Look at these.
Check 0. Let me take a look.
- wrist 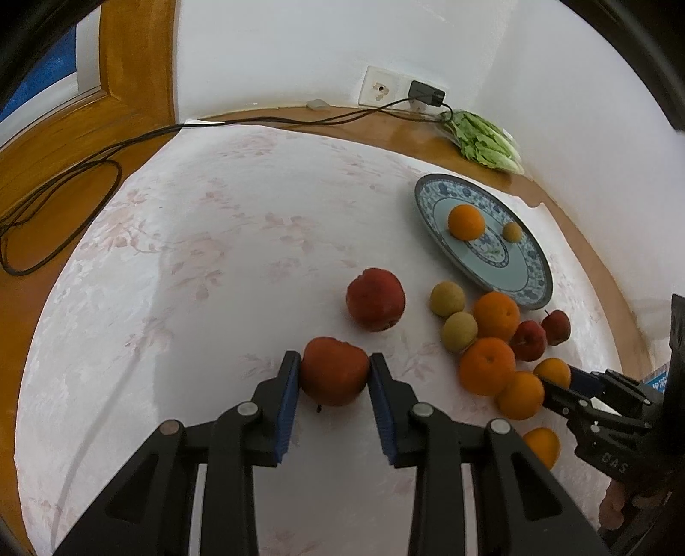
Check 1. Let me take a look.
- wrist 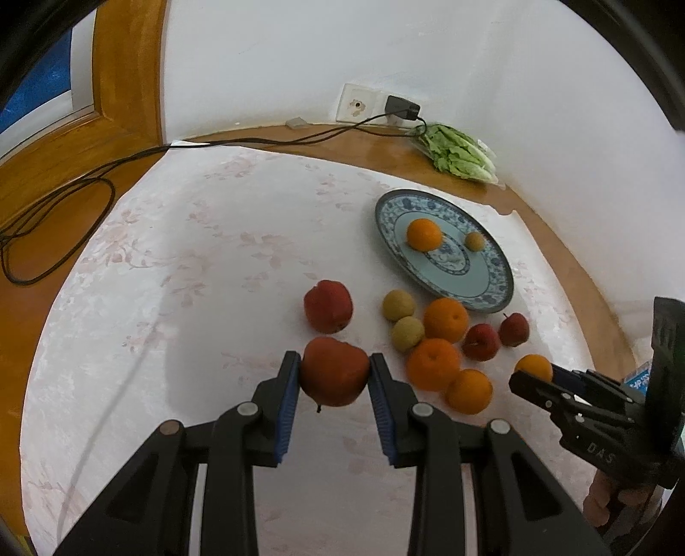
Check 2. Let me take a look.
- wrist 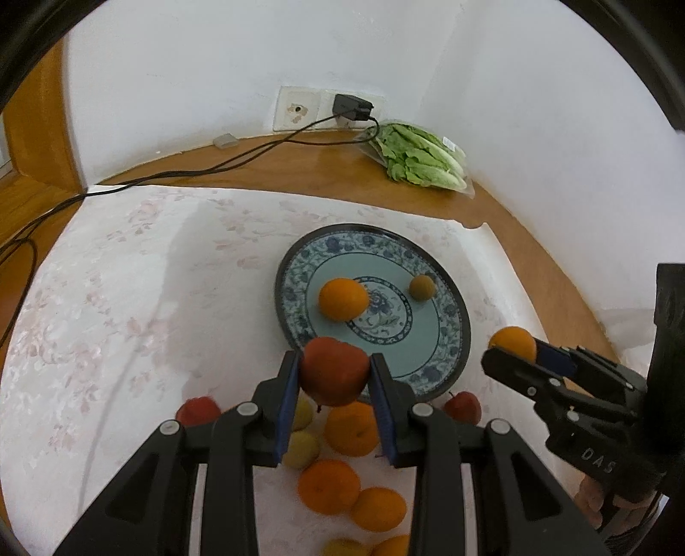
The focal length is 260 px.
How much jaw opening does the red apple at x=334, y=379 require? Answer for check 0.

Just about 2.9 centimetres.

